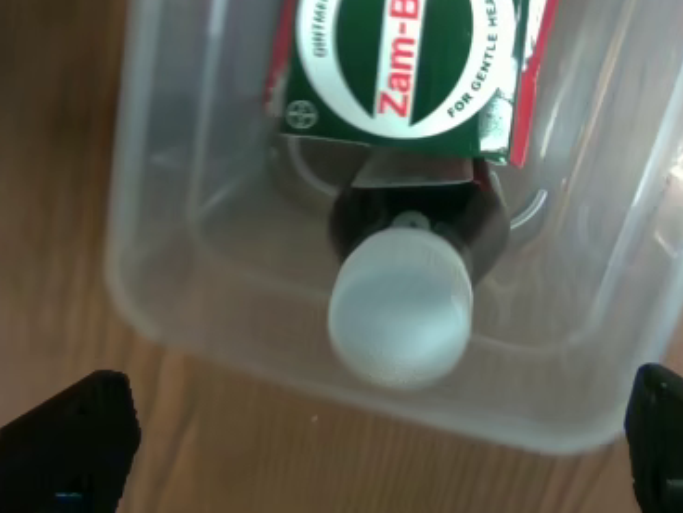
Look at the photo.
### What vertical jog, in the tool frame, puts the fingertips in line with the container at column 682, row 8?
1.4 inches up

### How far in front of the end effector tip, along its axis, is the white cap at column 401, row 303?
1.1 inches

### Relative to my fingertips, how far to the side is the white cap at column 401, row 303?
0.3 inches right

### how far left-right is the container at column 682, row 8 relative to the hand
4.3 inches right

